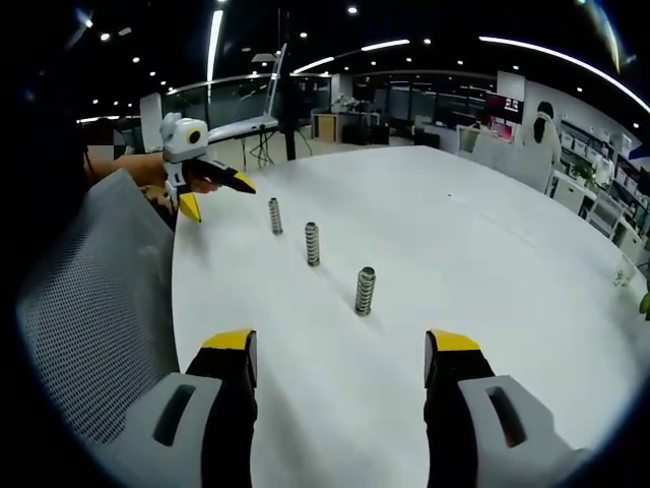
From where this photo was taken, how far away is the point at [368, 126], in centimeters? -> 466.2 cm
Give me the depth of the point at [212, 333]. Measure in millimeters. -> 188 mm
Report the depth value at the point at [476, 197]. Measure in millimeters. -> 497 mm
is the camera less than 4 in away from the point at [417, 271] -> nope
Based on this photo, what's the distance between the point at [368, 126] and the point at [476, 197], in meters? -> 4.970 m
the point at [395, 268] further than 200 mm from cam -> yep
